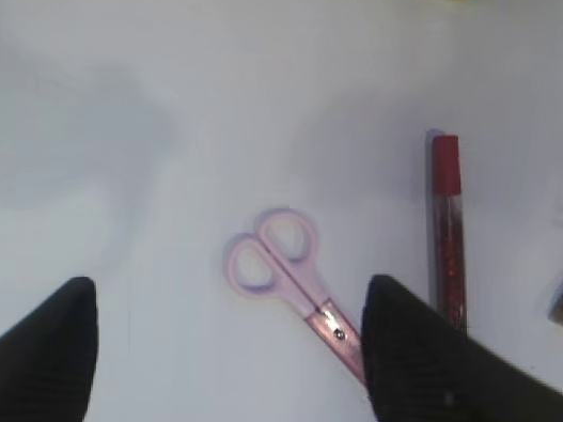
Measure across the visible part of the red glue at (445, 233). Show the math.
Actual size ≈ 1.5 cm
Endpoints: (434, 234), (462, 233)
Size in the image = √((462 − 434)² + (234 − 233)²) = 28 px
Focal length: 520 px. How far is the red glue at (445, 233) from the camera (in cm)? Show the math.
Distance from the camera = focal length × actual size ÷ size in the image = 520 × 1.5 ÷ 28 = 27.9 cm
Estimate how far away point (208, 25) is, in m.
0.283
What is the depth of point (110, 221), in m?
0.269
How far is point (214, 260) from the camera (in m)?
0.274
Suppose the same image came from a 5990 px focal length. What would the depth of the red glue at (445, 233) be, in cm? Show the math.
Distance from the camera = focal length × actual size ÷ size in the image = 5990 × 1.5 ÷ 28 = 320.9 cm
